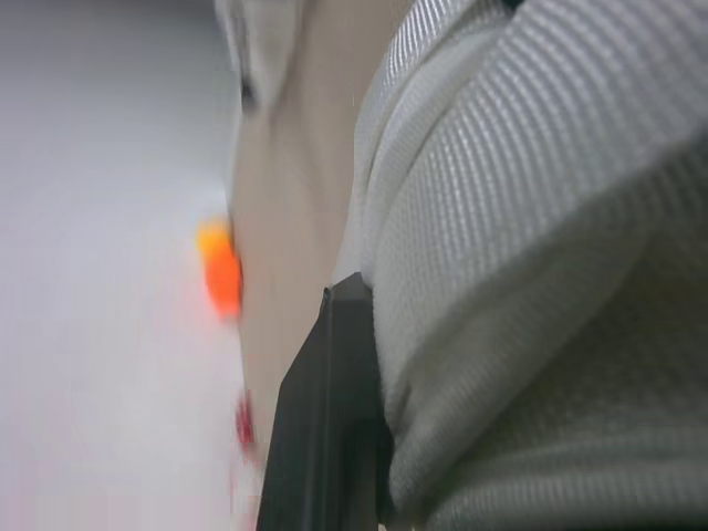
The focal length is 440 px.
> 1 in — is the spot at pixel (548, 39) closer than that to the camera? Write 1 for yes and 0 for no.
0
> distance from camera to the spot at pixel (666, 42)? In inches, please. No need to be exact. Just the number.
2
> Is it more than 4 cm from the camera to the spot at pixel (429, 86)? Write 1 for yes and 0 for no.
1
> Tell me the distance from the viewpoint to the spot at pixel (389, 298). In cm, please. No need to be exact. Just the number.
7
